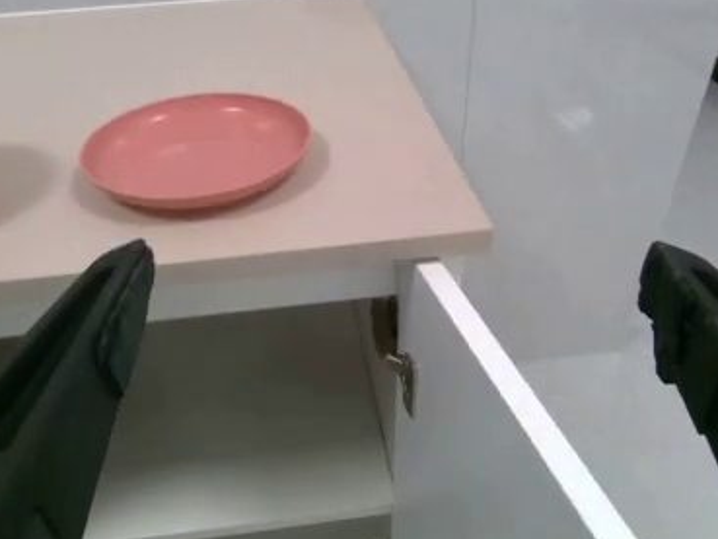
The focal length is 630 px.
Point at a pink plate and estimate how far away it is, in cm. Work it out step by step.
Location: (197, 150)
Endpoints: (82, 151), (304, 151)
Apparent span = 304 - 82 = 222 px
Physical span ≈ 16.2 cm
Distance = focal length · physical span / apparent span = 630 · 16.2 / 222 = 46.0 cm
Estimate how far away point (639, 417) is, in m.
1.135
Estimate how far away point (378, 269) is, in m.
0.430
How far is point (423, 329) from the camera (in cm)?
41.9
